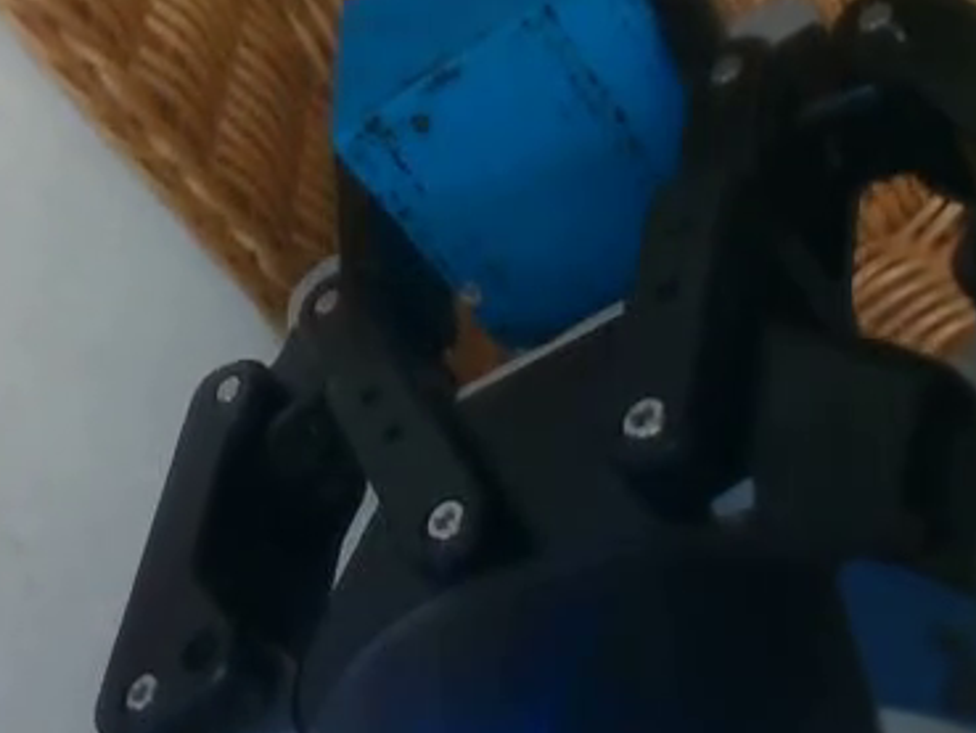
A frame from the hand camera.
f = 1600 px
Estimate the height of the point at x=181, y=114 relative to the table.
5.8 centimetres
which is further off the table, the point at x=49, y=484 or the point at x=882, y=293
the point at x=882, y=293
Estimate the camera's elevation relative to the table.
35.1 centimetres
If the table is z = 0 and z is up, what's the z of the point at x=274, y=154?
4.3 centimetres
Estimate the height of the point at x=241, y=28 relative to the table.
2.5 centimetres
